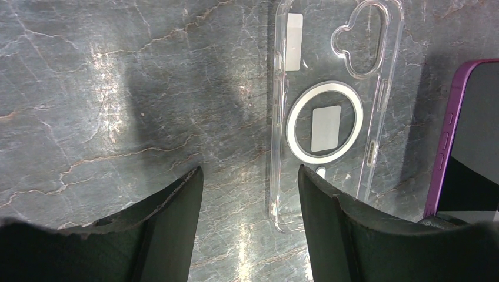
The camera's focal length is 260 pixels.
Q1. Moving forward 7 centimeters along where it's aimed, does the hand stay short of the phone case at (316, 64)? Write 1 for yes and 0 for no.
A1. 0

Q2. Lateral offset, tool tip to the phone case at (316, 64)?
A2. 0.039 meters to the right.

